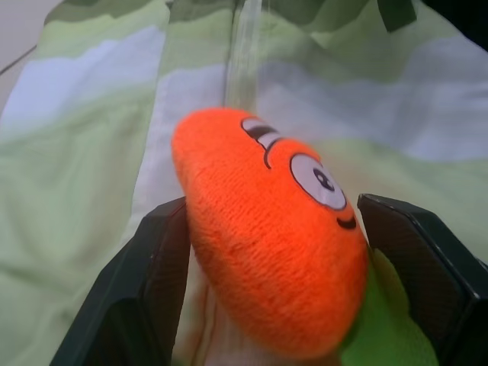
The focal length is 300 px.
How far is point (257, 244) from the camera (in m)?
0.08
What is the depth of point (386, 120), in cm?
16.4
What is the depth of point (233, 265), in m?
0.08
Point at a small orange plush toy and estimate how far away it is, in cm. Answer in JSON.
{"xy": [278, 242], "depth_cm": 7.6}
